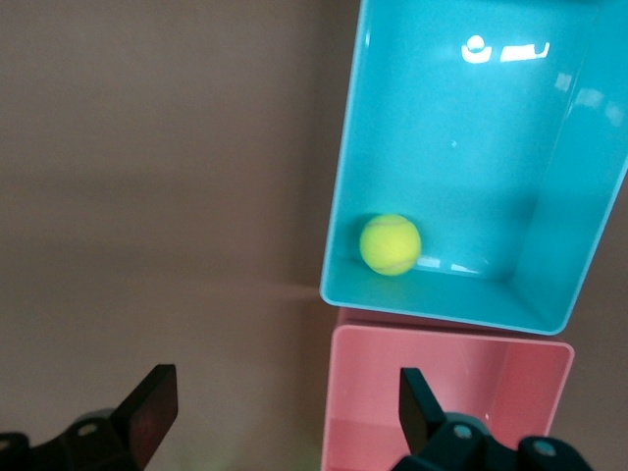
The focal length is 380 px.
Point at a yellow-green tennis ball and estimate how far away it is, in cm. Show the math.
Pixel: (389, 239)
Opposite edges: (359, 244), (420, 244)
Size in the image = 420 − 359 = 61 px
Actual size ≈ 6.4 cm
Distance = focal length × actual size ÷ size in the image = 380 × 6.4 ÷ 61 = 39.9 cm
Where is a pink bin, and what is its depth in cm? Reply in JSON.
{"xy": [502, 380], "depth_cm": 47.8}
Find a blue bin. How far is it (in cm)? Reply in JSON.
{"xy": [485, 132], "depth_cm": 39.6}
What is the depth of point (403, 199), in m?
0.416
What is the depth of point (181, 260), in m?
0.450
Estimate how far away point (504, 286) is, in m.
0.433
